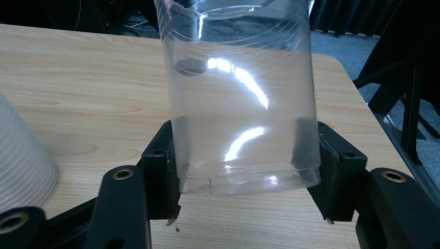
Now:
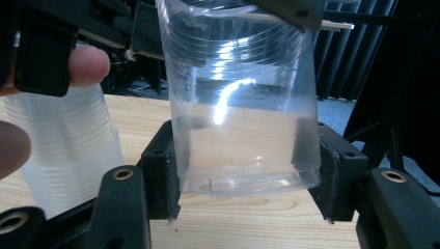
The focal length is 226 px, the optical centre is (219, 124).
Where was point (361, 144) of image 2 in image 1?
[376, 86]
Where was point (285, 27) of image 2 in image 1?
moved
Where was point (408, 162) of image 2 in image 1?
[424, 105]
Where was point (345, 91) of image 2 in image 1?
[365, 27]
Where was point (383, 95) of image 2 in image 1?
[413, 30]
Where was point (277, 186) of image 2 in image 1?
moved
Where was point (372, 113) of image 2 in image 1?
[395, 52]
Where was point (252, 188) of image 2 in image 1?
moved
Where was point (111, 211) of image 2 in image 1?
on the gripper
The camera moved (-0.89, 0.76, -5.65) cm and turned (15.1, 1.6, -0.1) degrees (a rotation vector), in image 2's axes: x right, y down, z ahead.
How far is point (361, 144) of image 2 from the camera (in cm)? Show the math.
In image 1: (376, 86)
Lens distortion: small
With the camera's turn undone = (376, 86) rotated by (-15.1, -1.6, 0.1) degrees = (365, 146)
Shift in x = 365 - 361 = 4 px, too small to triangulate
Estimated depth: about 135.0 cm
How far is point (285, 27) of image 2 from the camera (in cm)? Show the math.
In image 1: it moved, so can't triangulate
Estimated depth: about 7.1 cm
